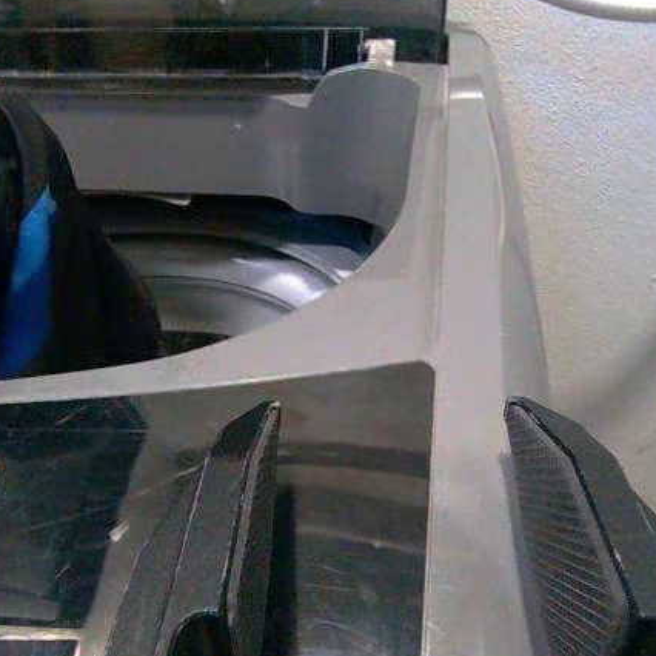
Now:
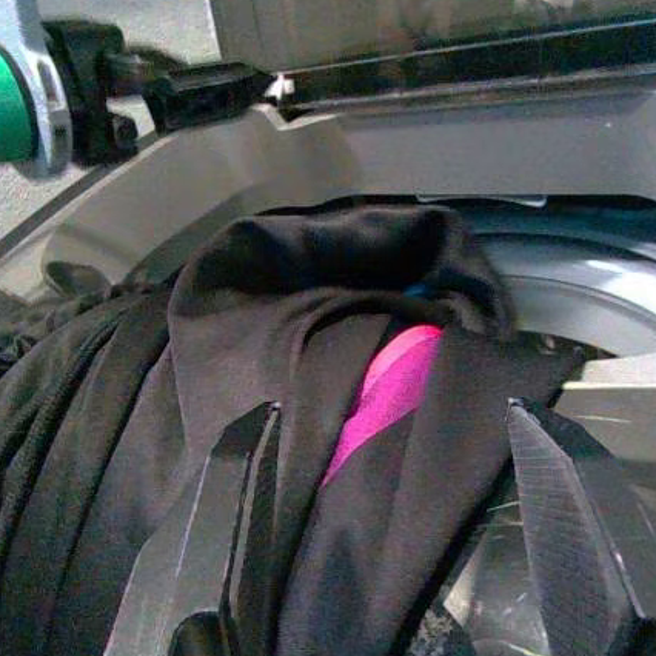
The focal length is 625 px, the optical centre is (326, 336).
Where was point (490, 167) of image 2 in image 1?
[129, 162]
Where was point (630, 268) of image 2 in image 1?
[280, 267]
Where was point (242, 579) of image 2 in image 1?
on the gripper
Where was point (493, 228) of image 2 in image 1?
[146, 227]
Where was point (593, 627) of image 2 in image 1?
on the gripper
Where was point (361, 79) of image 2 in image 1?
out of view
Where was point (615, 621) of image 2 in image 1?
on the gripper
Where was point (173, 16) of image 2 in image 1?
out of view
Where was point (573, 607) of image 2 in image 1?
on the gripper
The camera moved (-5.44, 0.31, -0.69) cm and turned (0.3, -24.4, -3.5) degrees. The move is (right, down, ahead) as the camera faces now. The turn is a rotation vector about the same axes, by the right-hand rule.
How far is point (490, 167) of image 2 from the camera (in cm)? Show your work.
In image 1: (129, 162)
Lens distortion: small
With the camera's turn undone = (129, 162) rotated by (-0.3, 24.4, 3.5) degrees = (412, 169)
Disparity in x = 412 - 490 = -78 px
Pixels from centre = 412 - 326 = 86 px
Depth = (focal length * move right - pixels from centre * move ahead) / disparity = (625 * (-5.44) - 86 * (-0.69)) / (-78) = (-3400 - (-59.34)) / (-78) = -3340.66 / (-78) = 42.8 cm
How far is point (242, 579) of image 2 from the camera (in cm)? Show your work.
In image 1: it moves with the camera, so can't triangulate
Depth by eye ~ 7.2 cm
